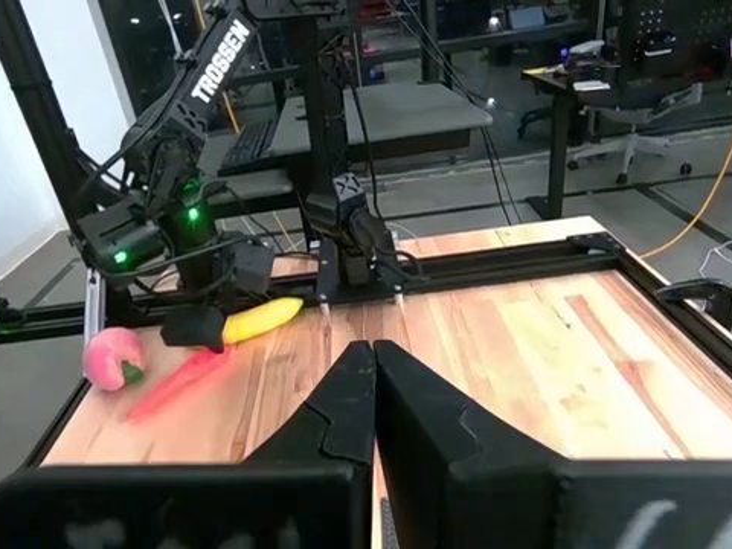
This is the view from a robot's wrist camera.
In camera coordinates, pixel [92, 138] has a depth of 10.2 ft.
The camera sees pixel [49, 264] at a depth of 10.2 ft.
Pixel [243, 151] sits 4.0 ft from the camera.
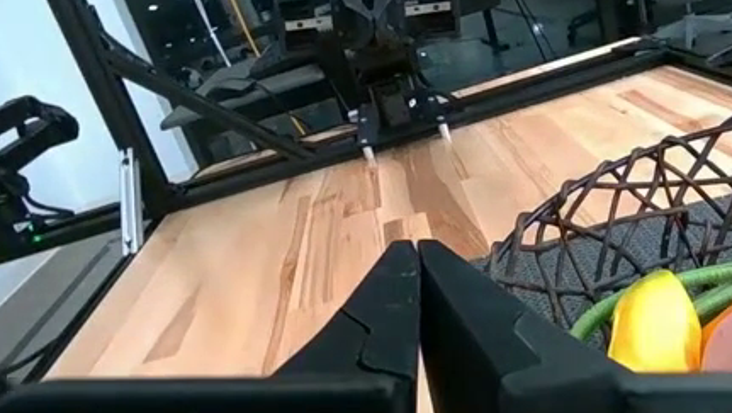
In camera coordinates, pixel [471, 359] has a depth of 0.2 ft.
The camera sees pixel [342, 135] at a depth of 2.6 ft.
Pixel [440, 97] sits 2.6 ft from the camera.
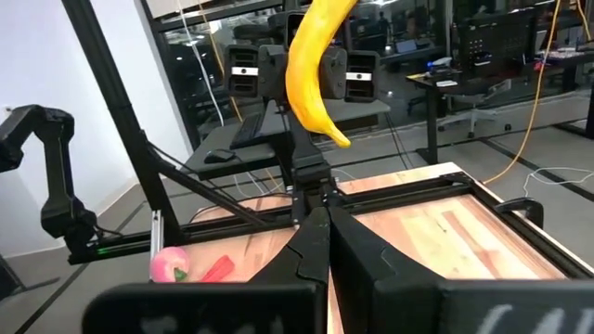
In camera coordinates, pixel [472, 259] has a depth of 1.7 ft.
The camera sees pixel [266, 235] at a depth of 2.3 ft.
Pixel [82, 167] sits 9.2 ft from the camera.
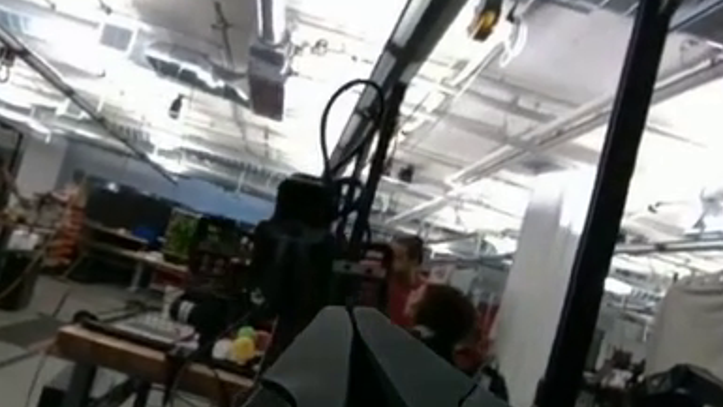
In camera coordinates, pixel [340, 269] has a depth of 1.8 ft.
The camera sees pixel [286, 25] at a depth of 14.6 ft.
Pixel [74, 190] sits 18.4 ft from the camera.
